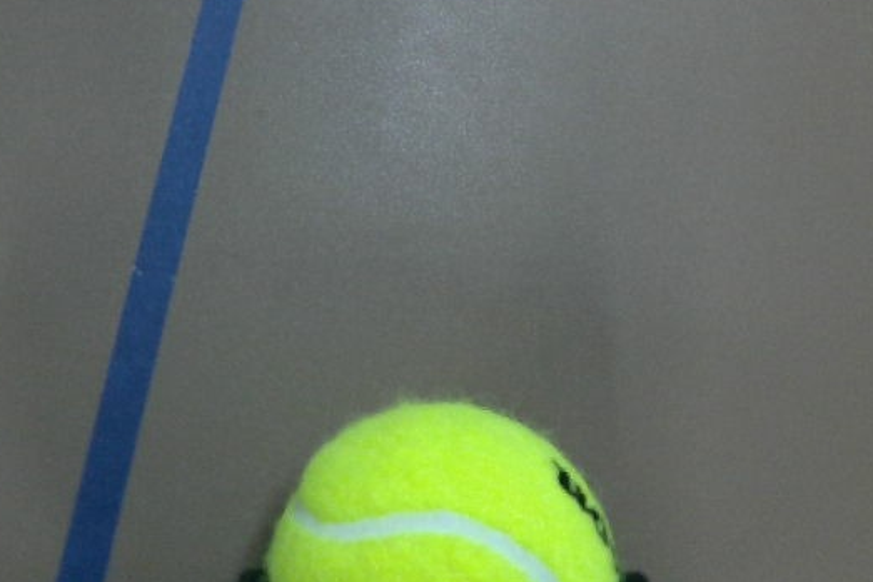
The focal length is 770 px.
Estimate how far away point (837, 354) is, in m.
0.200
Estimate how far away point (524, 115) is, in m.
0.204
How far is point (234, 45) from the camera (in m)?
0.197
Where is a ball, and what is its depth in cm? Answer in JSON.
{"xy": [443, 497], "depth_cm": 13.1}
